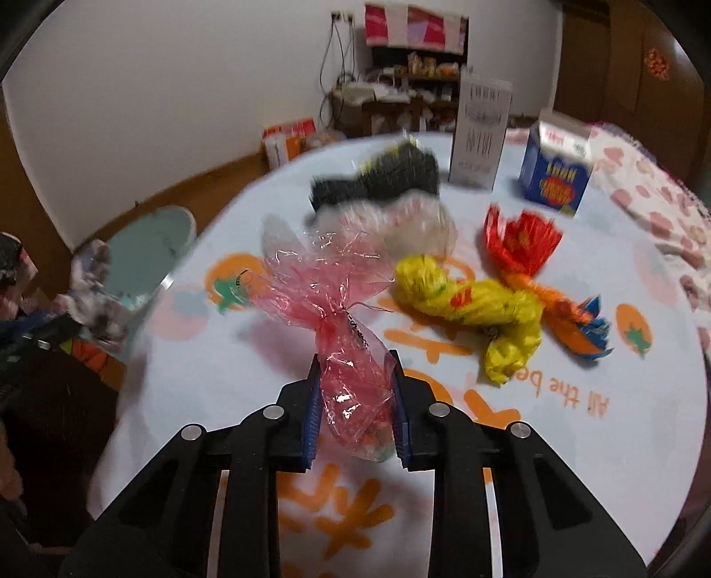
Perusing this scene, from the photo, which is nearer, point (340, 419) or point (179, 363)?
point (340, 419)

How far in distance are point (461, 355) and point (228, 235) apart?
223mm

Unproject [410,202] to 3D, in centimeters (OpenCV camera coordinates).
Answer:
(4.3, -6.5, 19.0)

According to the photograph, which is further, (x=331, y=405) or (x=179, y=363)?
(x=179, y=363)

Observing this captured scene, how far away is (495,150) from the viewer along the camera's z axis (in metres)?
0.237

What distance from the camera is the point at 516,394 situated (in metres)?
0.136

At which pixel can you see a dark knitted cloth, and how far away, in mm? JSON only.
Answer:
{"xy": [378, 178], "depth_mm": 227}

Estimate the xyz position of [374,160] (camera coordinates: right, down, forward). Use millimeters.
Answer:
(26, -148, 284)

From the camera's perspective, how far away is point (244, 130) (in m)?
1.577

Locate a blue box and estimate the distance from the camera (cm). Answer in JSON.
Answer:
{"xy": [556, 174], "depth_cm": 22.1}

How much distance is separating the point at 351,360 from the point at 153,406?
0.143 m

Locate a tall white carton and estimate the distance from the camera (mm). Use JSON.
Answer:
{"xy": [480, 129], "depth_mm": 226}

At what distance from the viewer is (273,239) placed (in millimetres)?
225

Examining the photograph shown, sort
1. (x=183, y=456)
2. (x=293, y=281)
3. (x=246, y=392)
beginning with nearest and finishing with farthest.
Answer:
(x=183, y=456) < (x=293, y=281) < (x=246, y=392)

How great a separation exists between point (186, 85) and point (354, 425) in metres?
2.020

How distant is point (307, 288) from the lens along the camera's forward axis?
0.121 metres

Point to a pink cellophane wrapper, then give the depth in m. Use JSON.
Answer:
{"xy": [342, 311], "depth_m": 0.119}

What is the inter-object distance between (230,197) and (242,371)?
1615mm

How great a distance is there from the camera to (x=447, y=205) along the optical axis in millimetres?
252

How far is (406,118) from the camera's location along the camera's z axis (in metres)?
1.572

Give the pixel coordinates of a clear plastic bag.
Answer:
(413, 222)

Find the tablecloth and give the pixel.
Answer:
(622, 400)

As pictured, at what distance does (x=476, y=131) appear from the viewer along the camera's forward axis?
23.1 cm
